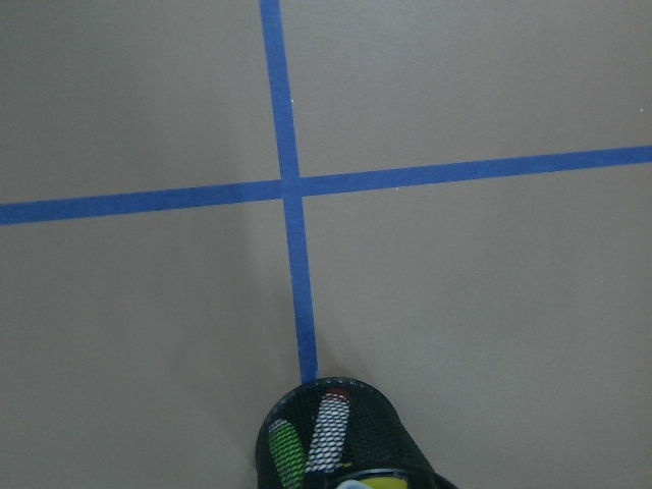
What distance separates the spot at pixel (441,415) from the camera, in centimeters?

26.9

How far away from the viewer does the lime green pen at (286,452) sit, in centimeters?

20.5

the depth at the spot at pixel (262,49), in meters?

0.239

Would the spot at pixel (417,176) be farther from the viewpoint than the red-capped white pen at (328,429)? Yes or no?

yes

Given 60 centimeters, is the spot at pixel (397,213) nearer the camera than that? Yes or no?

yes

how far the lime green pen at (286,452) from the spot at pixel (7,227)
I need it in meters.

0.171

